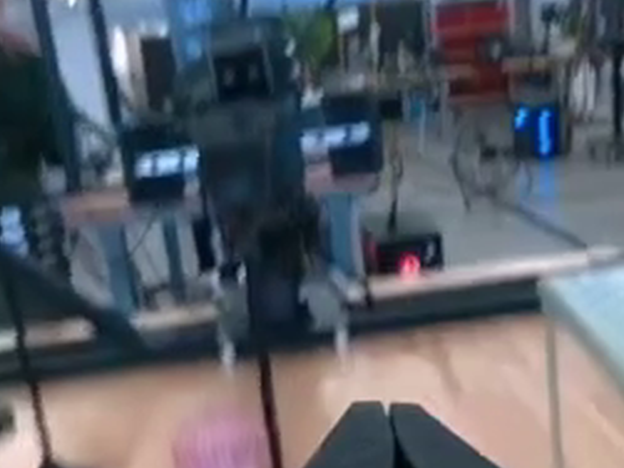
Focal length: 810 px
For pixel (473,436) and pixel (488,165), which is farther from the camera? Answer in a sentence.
It would be pixel (488,165).
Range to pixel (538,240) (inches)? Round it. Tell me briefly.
Somewhere near 166 inches.
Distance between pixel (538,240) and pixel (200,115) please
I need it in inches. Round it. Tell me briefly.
Around 151 inches, point to point.
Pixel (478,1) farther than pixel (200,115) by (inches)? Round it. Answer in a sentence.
My estimate is 185 inches.
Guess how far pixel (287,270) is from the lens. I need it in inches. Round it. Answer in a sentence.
Pixel (287,270) sits about 29 inches away.
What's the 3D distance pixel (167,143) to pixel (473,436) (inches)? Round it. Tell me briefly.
About 12 inches.
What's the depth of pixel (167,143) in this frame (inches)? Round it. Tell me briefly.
Close to 24 inches.
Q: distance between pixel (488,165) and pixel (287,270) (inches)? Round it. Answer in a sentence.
That's roughly 195 inches.
